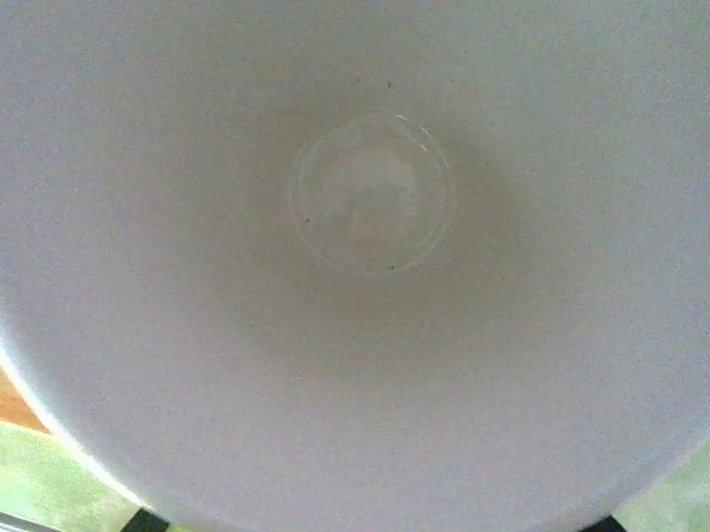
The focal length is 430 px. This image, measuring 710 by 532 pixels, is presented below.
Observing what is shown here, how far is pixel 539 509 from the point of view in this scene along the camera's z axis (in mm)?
56

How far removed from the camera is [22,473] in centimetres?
23.9

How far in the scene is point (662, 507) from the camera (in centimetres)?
20.5

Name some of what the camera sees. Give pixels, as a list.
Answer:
- cup [372, 200]

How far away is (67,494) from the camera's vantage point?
0.24 metres

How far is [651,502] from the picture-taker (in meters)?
0.20

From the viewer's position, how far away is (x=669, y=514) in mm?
204

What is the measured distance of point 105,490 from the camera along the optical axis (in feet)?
0.77
